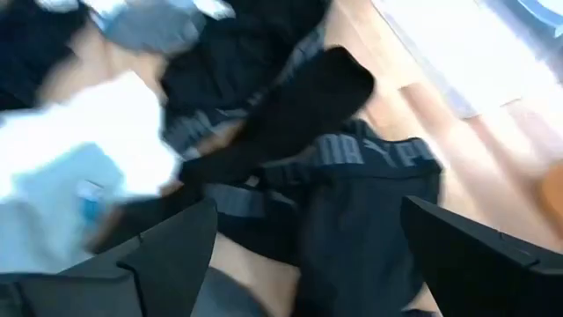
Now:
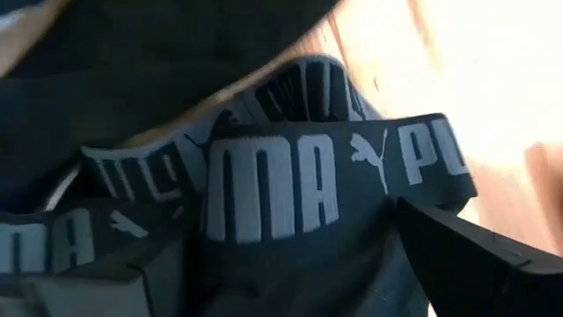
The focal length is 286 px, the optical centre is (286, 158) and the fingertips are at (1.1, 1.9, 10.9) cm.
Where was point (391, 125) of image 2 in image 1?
[390, 142]
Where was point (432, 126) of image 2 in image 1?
[413, 143]
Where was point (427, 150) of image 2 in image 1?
[412, 152]
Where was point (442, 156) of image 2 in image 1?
[420, 154]
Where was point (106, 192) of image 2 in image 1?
[270, 184]
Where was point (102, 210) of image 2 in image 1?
[269, 192]
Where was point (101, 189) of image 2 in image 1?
[269, 185]
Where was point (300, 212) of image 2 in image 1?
[345, 157]
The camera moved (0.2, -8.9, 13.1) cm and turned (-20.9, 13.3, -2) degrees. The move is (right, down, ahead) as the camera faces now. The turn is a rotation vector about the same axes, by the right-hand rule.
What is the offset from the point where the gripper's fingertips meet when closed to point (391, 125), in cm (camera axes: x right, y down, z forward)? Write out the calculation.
In image 1: (390, 142)
Lens distortion: small
With the camera's turn undone = (390, 142) rotated by (20.9, -13.3, 2) degrees = (327, 37)
Shift in y = 37 - 125 = -88 px
Pixels from centre = 37 - 158 = -121 px
Depth = (focal length * move down - pixels from centre * move ahead) / shift = (286 * (-8.9) - (-121) * 13.1) / (-88) = (-2545.4 - (-1585.1)) / (-88) = -960.3 / (-88) = 10.9 cm
Right of the camera = (x - centre x) * depth / focal length = (391 - 286) * 10.9 / 286 = 4.0 cm
Down from the camera = (y - centre y) * depth / focal length = (125 - 158) * 10.9 / 286 = -1.3 cm
From the fingertips = (right, down, depth) - fingertips = (4.0, -1.3, 10.9) - (1.1, 1.9, 10.9) = (2.9, -3.2, 0.0) cm
If I closed now, would that point be between the fingertips? no
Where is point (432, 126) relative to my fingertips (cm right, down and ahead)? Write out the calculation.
In image 1: (413, 143)
Lens distortion: small
With the camera's turn undone = (413, 143) rotated by (20.9, -13.3, 2) degrees = (349, 40)
Shift in y = 40 - 126 = -86 px
Pixels from centre = 40 - 158 = -118 px
Depth = (focal length * move down - pixels from centre * move ahead) / shift = (286 * (-8.9) - (-118) * 13.1) / (-86) = (-2545.4 - (-1545.8)) / (-86) = -999.6 / (-86) = 11.6 cm
Right of the camera = (x - centre x) * depth / focal length = (432 - 286) * 11.6 / 286 = 5.9 cm
Down from the camera = (y - centre y) * depth / focal length = (126 - 158) * 11.6 / 286 = -1.3 cm
From the fingertips = (right, down, depth) - fingertips = (5.9, -1.3, 11.6) - (1.1, 1.9, 10.9) = (4.8, -3.2, 0.7) cm
If I closed now, would that point be between the fingertips? no
